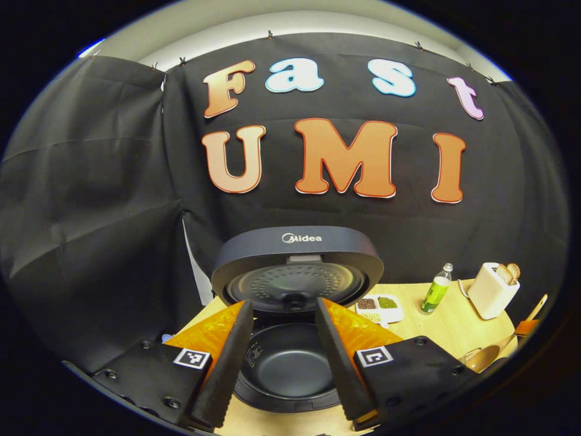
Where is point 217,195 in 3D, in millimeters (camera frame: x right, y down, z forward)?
(-361, -126, 908)

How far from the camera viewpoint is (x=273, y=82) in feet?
2.05

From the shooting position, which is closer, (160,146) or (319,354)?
(319,354)

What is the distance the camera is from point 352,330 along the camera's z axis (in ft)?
0.30

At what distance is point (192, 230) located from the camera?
3.386ft

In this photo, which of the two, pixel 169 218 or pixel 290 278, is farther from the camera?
pixel 169 218

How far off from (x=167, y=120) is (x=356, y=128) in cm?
96.9

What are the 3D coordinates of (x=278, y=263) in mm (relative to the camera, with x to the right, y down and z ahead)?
(-11, 49, 179)

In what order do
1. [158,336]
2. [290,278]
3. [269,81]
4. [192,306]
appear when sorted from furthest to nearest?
1. [192,306]
2. [158,336]
3. [269,81]
4. [290,278]

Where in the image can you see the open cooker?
(288, 369)

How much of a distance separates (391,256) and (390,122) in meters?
0.56

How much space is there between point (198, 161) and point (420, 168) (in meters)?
1.01

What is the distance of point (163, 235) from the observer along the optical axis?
844 millimetres

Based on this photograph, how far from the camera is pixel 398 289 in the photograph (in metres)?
0.64

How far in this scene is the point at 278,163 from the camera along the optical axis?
2.359ft

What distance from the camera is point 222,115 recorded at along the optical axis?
738 mm

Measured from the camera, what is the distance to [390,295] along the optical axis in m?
0.59

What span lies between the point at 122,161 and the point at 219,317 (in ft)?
2.91
